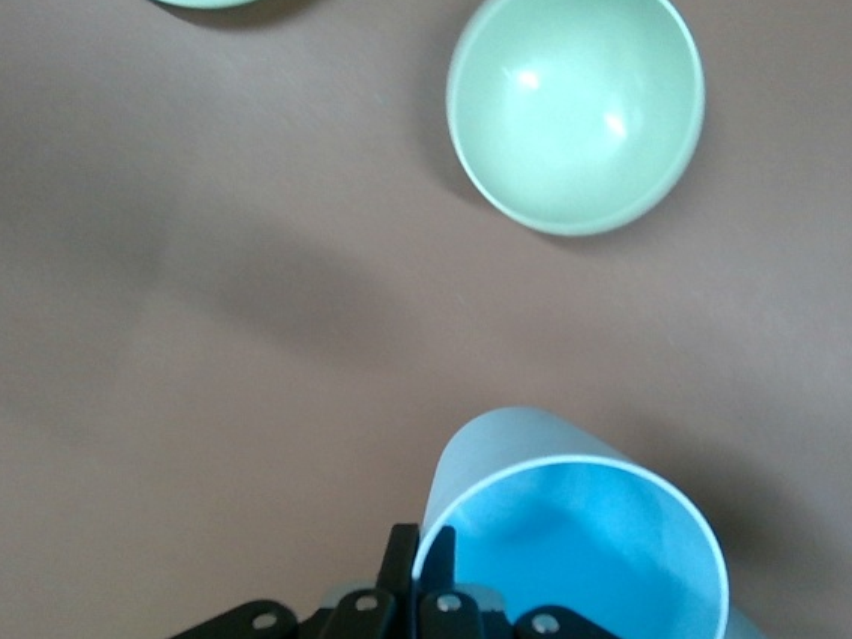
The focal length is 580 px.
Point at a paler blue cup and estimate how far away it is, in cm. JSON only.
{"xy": [562, 522], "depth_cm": 22.4}
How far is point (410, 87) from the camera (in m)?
0.363
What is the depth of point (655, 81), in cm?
32.5
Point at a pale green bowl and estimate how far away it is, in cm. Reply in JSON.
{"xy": [576, 89], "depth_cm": 34.9}
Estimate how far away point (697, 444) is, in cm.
41.0
